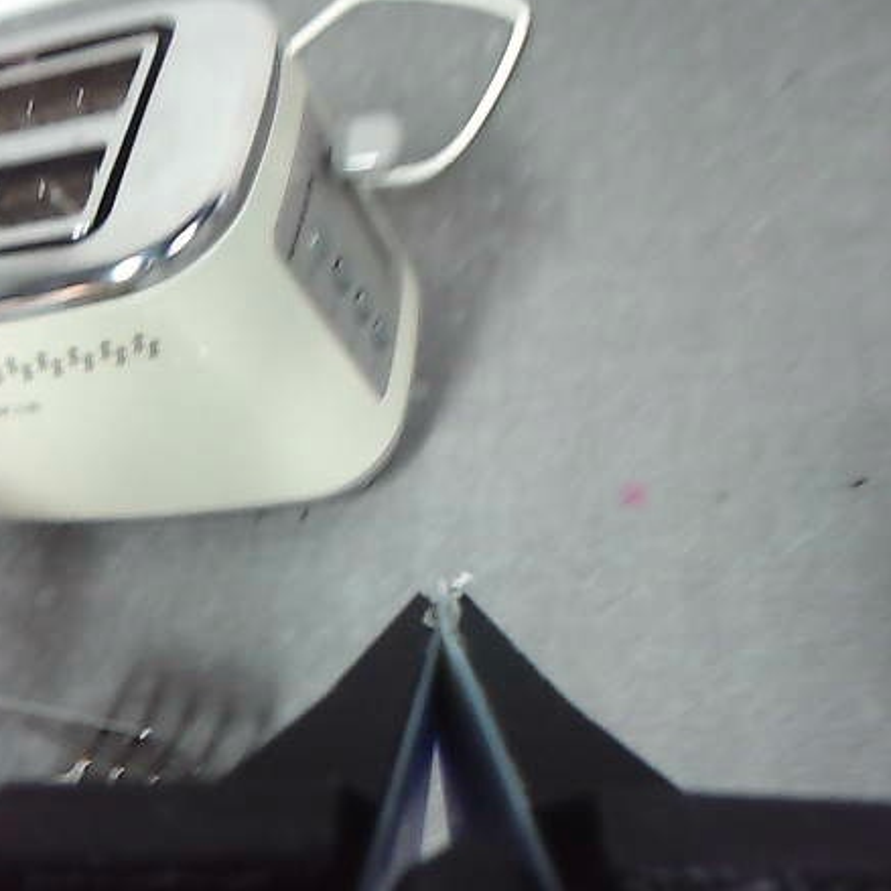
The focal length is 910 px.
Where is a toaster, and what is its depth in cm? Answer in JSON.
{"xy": [104, 287], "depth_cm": 29.5}
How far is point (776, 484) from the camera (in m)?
0.382
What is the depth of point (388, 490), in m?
0.438
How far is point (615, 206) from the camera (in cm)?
48.4
